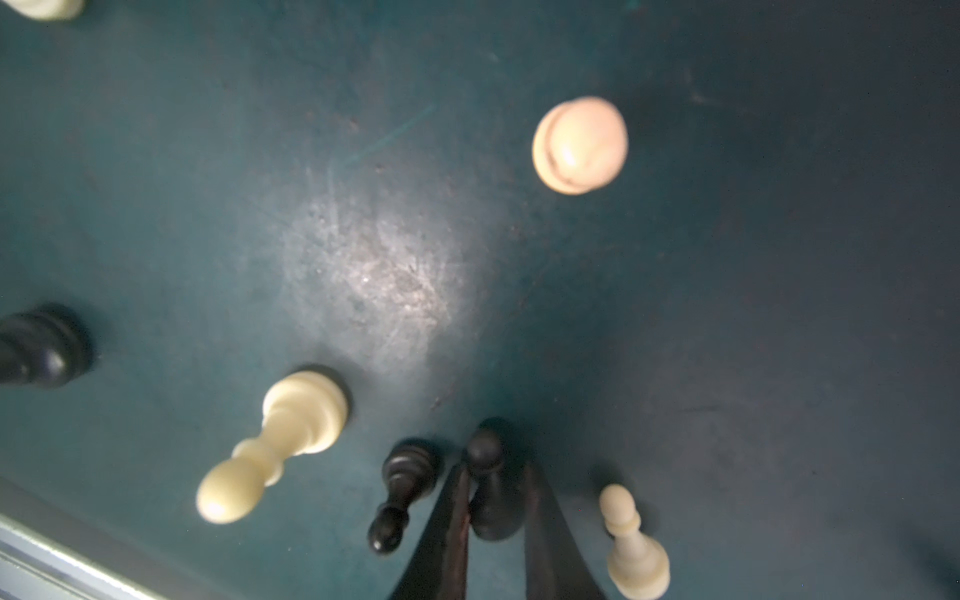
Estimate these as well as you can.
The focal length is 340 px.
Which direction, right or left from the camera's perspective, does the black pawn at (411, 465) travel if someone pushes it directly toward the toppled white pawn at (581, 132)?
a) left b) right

b) right

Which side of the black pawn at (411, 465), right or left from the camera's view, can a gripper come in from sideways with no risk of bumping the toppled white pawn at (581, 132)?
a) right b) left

b) left

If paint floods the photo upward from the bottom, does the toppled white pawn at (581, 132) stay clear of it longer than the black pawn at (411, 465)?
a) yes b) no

a) yes

